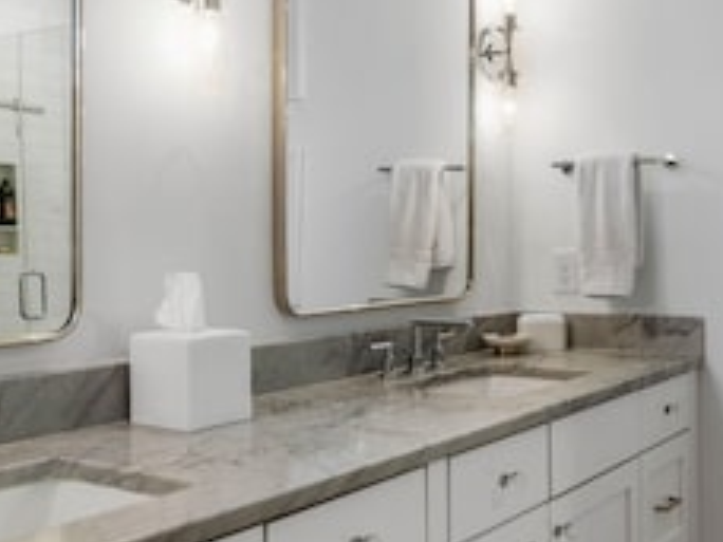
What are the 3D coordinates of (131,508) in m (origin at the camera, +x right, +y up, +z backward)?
(-0.26, -0.27, -1.22)

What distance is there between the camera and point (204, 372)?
5.61 feet

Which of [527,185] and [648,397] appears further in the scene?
[527,185]

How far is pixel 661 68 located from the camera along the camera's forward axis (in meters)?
2.62

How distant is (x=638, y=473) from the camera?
2261mm

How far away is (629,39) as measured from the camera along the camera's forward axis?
2.67m

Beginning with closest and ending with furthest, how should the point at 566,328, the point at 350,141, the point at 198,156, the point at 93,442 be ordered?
the point at 93,442 → the point at 198,156 → the point at 350,141 → the point at 566,328

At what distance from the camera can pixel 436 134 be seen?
2.58 metres

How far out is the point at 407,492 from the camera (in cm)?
151

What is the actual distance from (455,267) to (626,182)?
0.49 m

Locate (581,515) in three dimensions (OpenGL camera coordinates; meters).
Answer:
(0.44, -0.48, -2.01)

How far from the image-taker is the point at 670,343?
2.62 m

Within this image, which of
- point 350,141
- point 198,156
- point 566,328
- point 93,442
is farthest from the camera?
point 566,328

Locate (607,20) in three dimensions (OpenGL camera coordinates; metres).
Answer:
(0.66, 0.67, -2.71)

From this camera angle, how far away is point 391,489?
148 cm

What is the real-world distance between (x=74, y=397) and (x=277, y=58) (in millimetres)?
819

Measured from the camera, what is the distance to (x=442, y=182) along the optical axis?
8.48 ft

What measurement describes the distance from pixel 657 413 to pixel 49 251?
1.40m

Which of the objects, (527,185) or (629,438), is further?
(527,185)

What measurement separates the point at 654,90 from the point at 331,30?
91 centimetres

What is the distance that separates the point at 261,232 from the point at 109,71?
462 mm

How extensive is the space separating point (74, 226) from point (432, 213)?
3.44 ft

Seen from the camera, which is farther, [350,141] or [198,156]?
[350,141]
